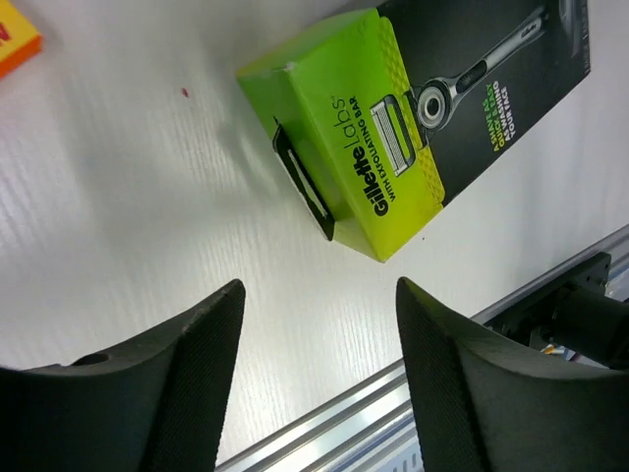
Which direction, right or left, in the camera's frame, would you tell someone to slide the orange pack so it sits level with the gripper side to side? right
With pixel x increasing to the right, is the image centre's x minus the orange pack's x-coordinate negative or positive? positive
